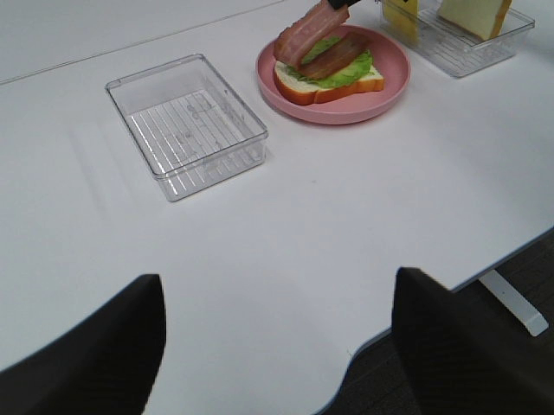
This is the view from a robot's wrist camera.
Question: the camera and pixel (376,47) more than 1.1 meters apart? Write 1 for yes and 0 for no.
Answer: 0

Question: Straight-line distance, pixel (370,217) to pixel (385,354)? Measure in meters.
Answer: 0.763 meters

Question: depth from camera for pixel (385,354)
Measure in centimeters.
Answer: 108.1 centimeters

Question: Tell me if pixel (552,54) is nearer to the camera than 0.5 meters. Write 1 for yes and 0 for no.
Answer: 0

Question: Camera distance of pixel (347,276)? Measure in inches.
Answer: 15.9 inches

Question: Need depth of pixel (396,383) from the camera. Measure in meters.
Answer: 1.036 meters

